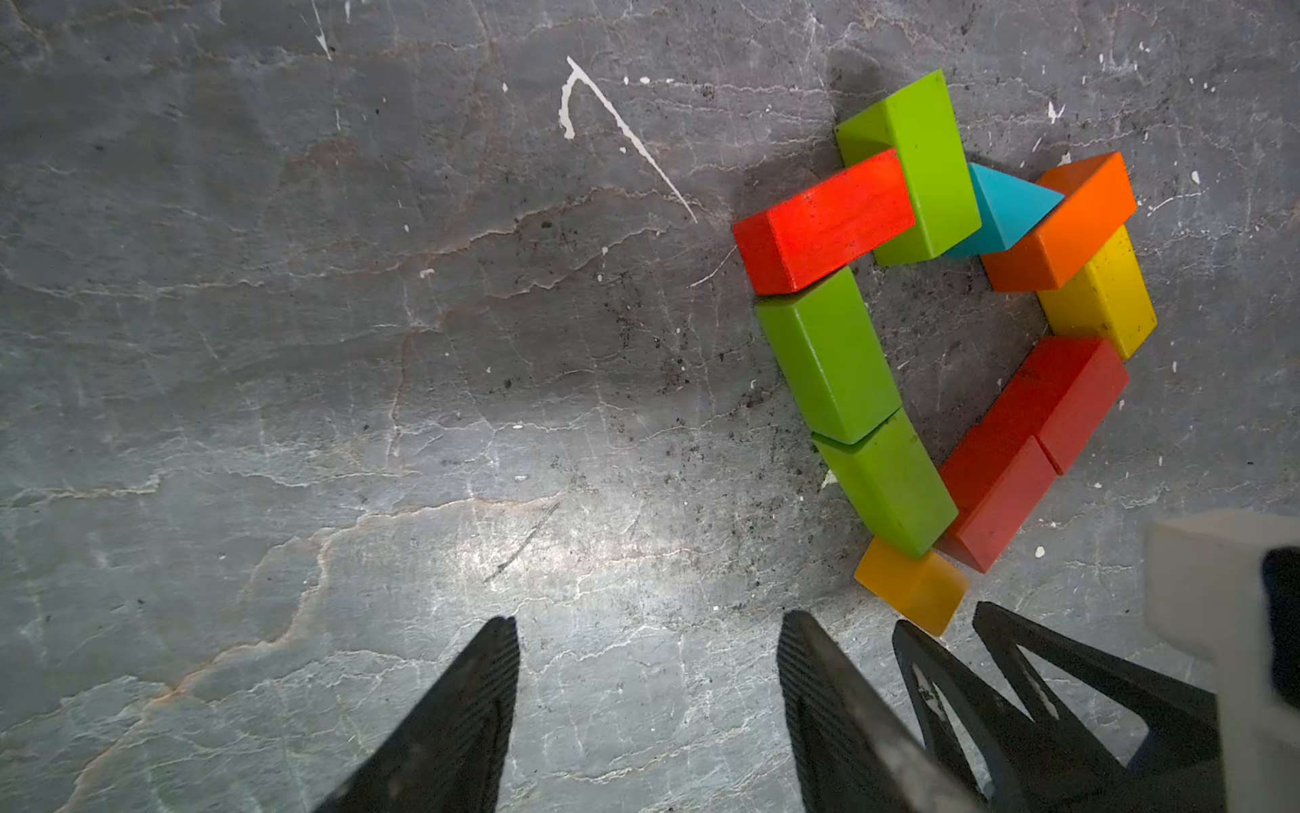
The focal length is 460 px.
Which is farther away in this picture, the teal triangle or the red block at 814,232? Answer in a sentence.
Answer: Seen from the camera, of the teal triangle and the red block at 814,232 the further one is the teal triangle.
Tell me the distance between the teal triangle at 1013,201 and the orange block at 1049,255. Answer in a sentence.
Answer: The vector from the teal triangle at 1013,201 to the orange block at 1049,255 has a length of 3.2 centimetres.
Hey, how wide's the red block at 814,232? Answer in a sentence.
Answer: A gripper closing on the red block at 814,232 needs an opening of about 2.9 centimetres.
